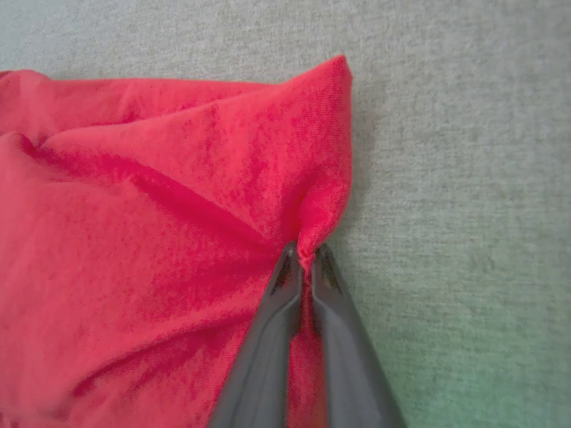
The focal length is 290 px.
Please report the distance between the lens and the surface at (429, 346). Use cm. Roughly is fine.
The depth is 9 centimetres.

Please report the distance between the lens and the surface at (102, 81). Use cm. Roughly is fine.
The depth is 14 centimetres.

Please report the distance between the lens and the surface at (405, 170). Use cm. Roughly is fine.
The depth is 9 centimetres.

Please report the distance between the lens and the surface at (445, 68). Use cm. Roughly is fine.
The depth is 9 centimetres.

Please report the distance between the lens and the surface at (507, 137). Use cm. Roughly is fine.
The depth is 8 centimetres.

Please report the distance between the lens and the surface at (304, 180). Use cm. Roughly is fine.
The depth is 10 centimetres.

